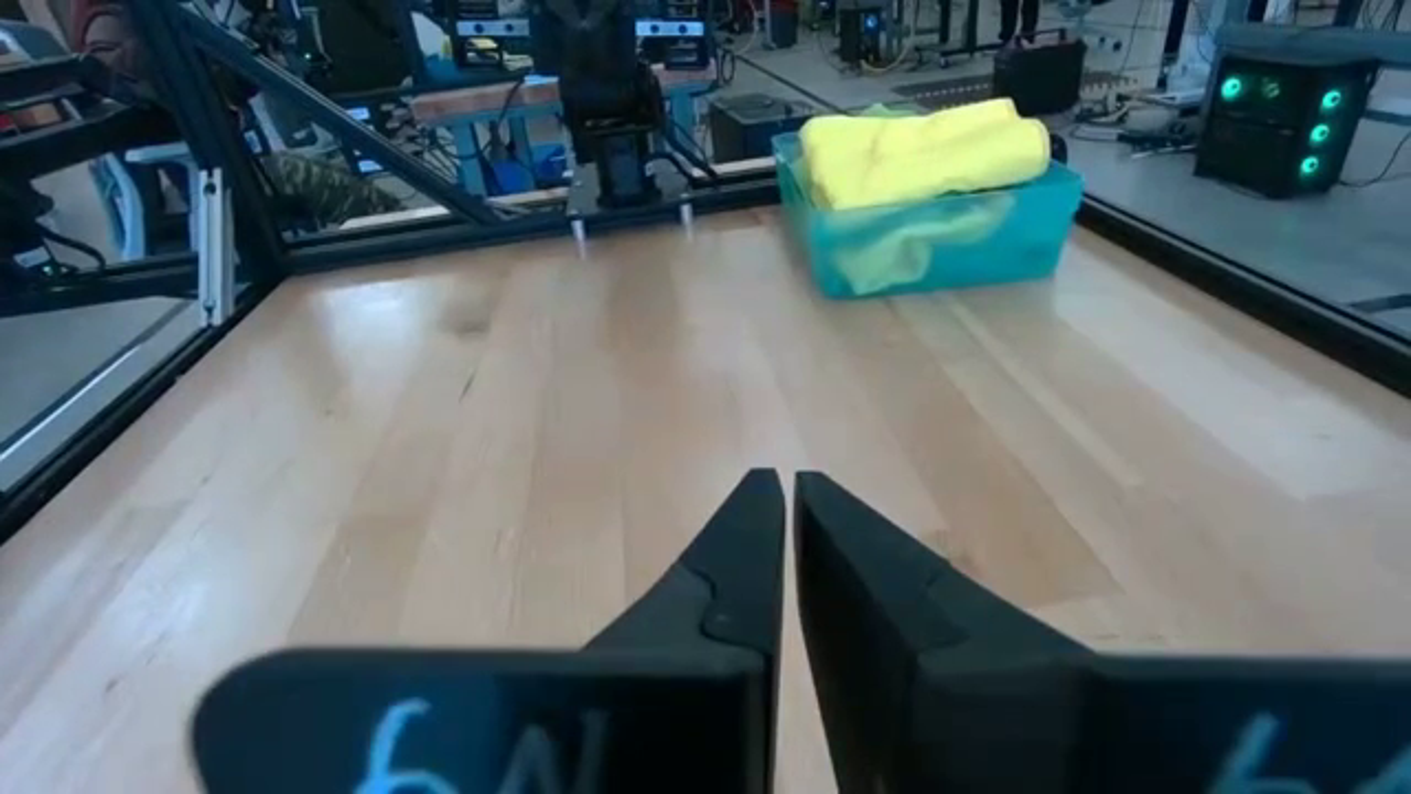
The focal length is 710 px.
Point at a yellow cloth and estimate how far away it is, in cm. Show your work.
Position in the image: (878, 162)
Edge pixels: (805, 166), (1049, 142)
Size in pixels = sqrt((1049 - 805)^2 + (166 - 142)^2) = 245 px
True size ≈ 16.5 cm
Depth = focal length * true size / size in pixels = 710 * 16.5 / 245 = 47.8 cm
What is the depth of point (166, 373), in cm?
49.5
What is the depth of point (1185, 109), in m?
3.06
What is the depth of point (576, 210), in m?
0.67
